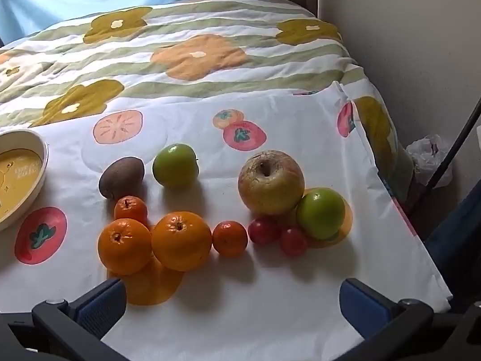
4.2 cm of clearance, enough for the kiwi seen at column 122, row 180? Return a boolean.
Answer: false
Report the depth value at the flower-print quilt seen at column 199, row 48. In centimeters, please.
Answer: From where the picture was taken, the flower-print quilt seen at column 199, row 48 is about 98.1 cm away.
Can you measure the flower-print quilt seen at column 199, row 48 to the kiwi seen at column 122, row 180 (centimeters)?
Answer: In the real scene, the flower-print quilt seen at column 199, row 48 and the kiwi seen at column 122, row 180 are separated by 75.8 cm, point to point.
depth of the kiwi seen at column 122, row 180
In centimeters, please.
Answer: The estimated depth of the kiwi seen at column 122, row 180 from the camera is 37.9 cm.
